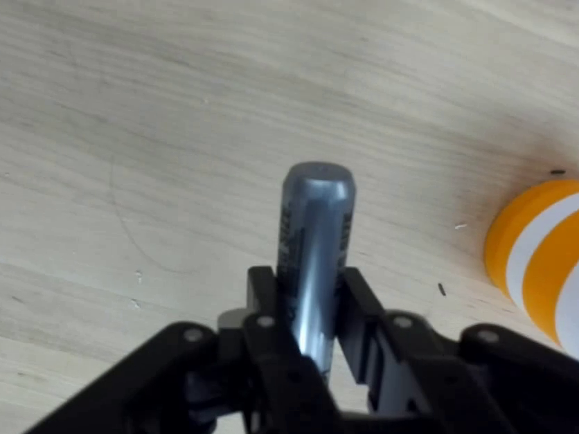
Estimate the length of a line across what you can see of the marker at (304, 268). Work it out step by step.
True size ~ 2.0 cm
Edges: (277, 264), (341, 274)
Size in the image = sqrt((341 - 277)**2 + (274 - 264)**2) = 65 px
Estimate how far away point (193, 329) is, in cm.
12.1
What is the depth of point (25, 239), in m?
0.249
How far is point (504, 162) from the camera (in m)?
0.238
